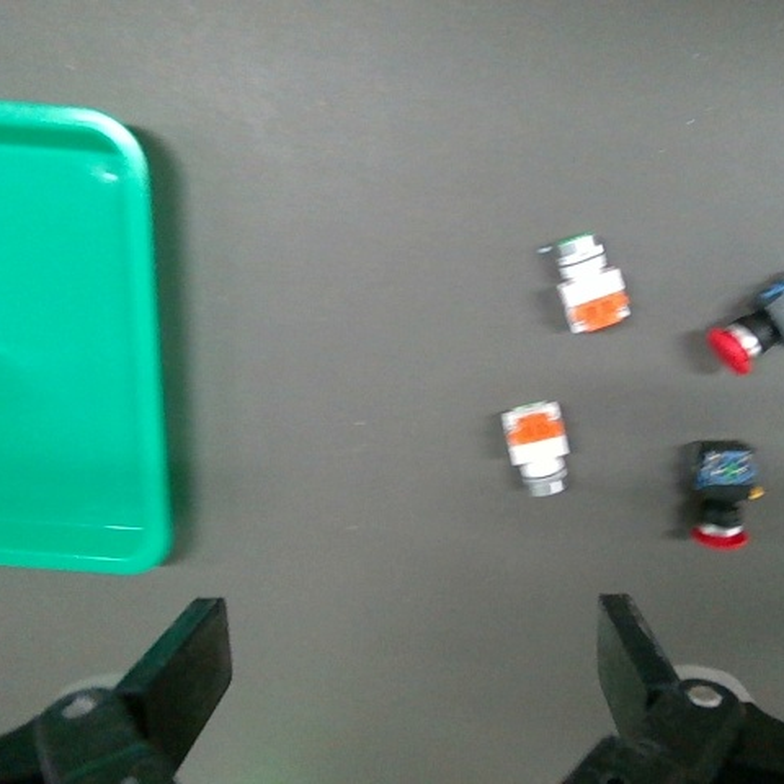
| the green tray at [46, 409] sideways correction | left by 29.9 cm |
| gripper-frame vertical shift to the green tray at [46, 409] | up by 2.7 cm |
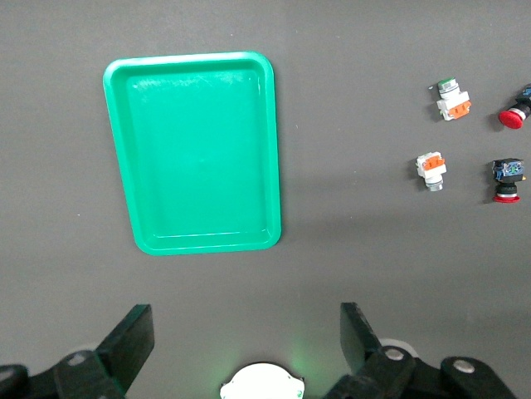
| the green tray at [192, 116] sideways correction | left by 11.5 cm |
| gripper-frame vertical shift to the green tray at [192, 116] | up by 17.2 cm |
